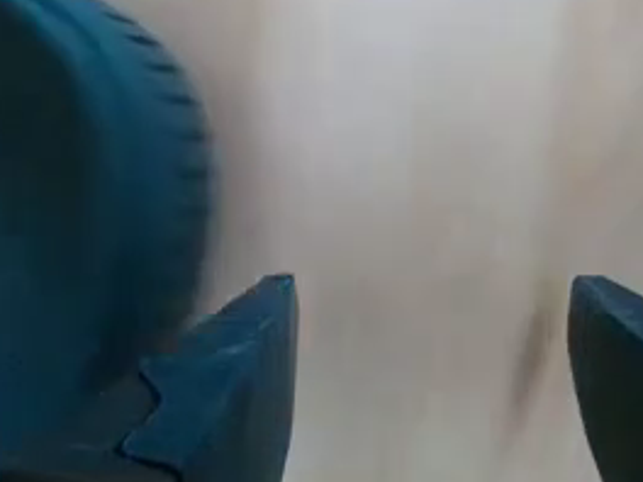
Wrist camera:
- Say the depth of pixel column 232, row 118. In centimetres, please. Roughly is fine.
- About 13 centimetres from the camera.
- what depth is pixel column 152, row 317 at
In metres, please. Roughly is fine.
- It's roughly 0.12 metres from the lens.
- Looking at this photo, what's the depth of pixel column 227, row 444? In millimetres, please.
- It's 75 millimetres away.
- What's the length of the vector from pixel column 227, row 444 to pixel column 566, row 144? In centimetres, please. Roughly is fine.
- The distance is about 7 centimetres.
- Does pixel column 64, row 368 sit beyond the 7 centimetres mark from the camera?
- Yes
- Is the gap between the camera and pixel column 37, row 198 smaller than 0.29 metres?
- Yes
